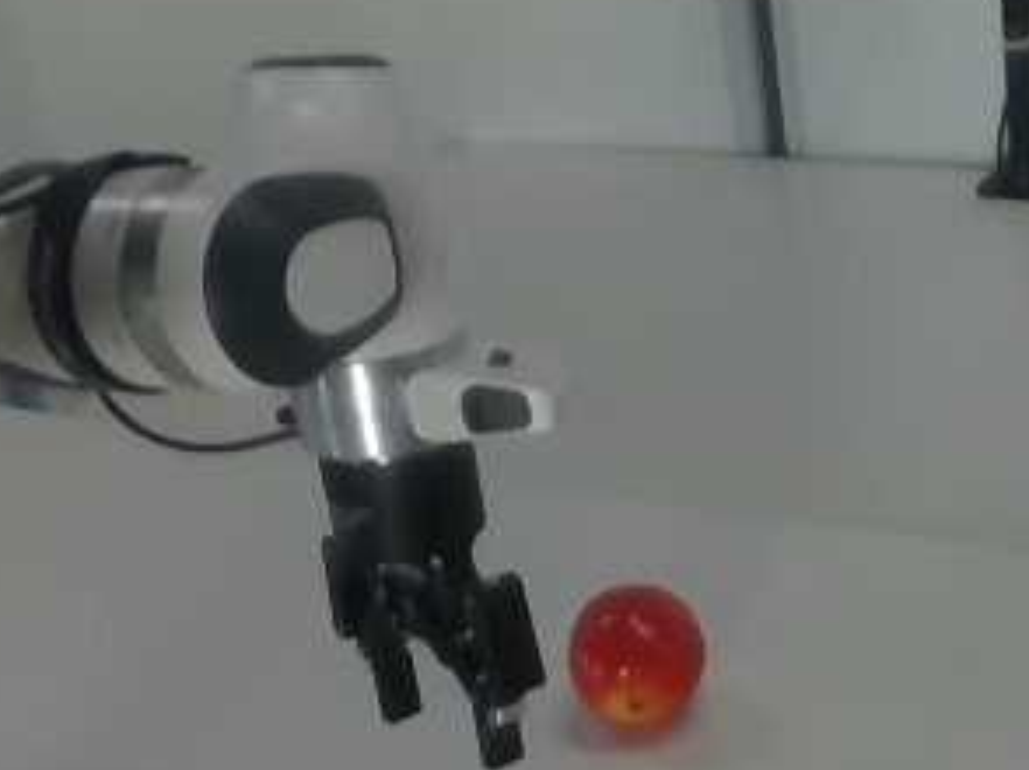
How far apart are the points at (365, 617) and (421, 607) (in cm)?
5.7
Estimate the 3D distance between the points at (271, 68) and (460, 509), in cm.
22.1
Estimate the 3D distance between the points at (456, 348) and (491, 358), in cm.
1.8
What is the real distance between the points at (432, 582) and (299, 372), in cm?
15.1
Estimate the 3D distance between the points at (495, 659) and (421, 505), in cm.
8.1
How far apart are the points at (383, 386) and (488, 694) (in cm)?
15.9
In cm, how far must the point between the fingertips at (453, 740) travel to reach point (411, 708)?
4.4
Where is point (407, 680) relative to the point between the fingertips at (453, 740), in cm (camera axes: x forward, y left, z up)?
2.7, 2.7, 3.0
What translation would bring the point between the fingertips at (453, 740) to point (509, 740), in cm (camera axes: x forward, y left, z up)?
-4.8, -3.4, 0.3
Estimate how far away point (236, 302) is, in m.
0.87
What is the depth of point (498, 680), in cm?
101.1
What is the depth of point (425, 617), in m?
1.03
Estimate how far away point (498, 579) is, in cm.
101.0
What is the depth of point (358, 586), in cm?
110.5
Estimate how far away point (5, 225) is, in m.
0.91
